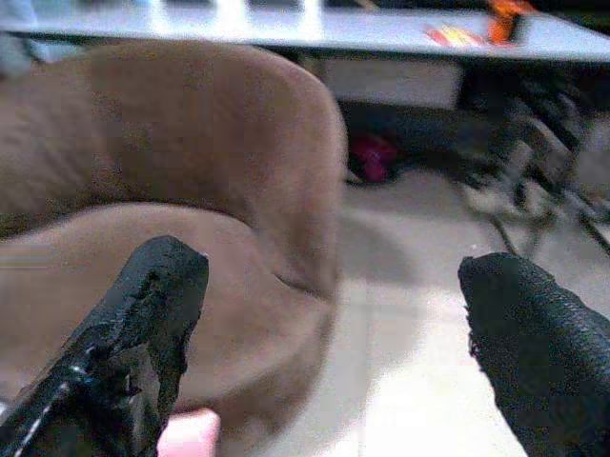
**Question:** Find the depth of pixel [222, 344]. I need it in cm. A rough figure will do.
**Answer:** ~61 cm

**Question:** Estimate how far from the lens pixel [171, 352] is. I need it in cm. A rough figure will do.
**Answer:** ~8 cm

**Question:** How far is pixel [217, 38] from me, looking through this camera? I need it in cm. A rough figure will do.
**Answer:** ~92 cm

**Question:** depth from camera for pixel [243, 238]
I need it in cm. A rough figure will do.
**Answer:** ~84 cm

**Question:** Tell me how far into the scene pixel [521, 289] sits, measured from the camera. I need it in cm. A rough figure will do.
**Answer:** ~8 cm

